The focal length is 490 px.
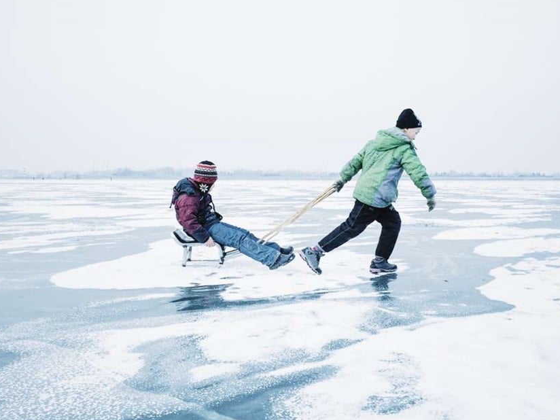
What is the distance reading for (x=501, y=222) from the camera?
10.4 m

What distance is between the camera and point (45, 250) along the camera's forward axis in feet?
22.7

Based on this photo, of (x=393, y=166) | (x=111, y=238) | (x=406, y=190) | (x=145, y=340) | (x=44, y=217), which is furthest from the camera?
(x=406, y=190)

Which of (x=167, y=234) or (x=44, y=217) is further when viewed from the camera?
(x=44, y=217)

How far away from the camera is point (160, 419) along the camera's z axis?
6.91 feet

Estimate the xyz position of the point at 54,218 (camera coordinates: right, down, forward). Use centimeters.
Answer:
(-534, 20, 1169)

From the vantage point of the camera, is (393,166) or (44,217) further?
(44,217)

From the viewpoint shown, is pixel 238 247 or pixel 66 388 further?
pixel 238 247

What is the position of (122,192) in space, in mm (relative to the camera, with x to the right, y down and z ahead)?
(-8926, -985, 27851)

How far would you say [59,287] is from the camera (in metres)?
4.68

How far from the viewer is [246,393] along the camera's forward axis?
235 cm

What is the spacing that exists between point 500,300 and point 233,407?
2784 millimetres

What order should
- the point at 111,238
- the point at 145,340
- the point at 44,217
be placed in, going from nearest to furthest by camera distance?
the point at 145,340, the point at 111,238, the point at 44,217

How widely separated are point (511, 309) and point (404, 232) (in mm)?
5248

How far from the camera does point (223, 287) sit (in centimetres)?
467

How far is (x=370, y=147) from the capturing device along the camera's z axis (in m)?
5.28

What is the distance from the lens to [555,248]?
22.3 ft

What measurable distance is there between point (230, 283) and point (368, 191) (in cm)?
173

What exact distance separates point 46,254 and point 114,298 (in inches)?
113

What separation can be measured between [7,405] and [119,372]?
539 mm

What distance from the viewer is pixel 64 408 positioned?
2.22m

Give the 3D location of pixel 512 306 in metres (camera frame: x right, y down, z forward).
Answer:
(1.86, 0.77, 3.87)

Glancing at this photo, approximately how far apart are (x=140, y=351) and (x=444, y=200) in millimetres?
18182
